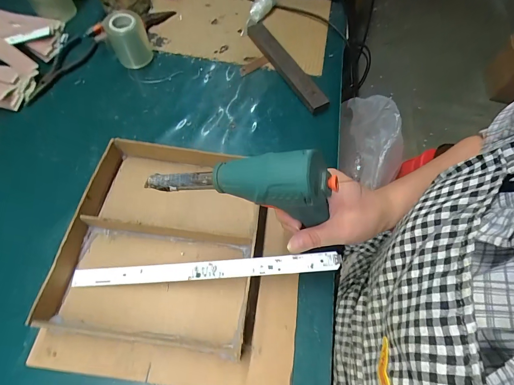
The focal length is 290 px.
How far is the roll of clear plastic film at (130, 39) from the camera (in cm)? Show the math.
Edge pixels: (117, 10), (139, 68)
True size ≈ 10.0 cm
Size in pixels = √((139 − 117)² + (68 − 10)²) = 62 px
Distance = focal length × true size ÷ size in pixels = 290 × 10.0 ÷ 62 = 46.8 cm
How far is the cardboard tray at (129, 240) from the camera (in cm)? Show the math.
Edge pixels: (30, 312), (242, 346)
True size ≈ 24.8 cm
Size in pixels = √((242 − 30)² + (346 − 312)²) = 215 px
Distance = focal length × true size ÷ size in pixels = 290 × 24.8 ÷ 215 = 33.5 cm
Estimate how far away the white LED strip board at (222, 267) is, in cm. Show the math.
Edge pixels: (72, 279), (341, 261)
True size ≈ 28.2 cm
Size in pixels = √((341 − 72)² + (279 − 261)²) = 270 px
Distance = focal length × true size ÷ size in pixels = 290 × 28.2 ÷ 270 = 30.3 cm
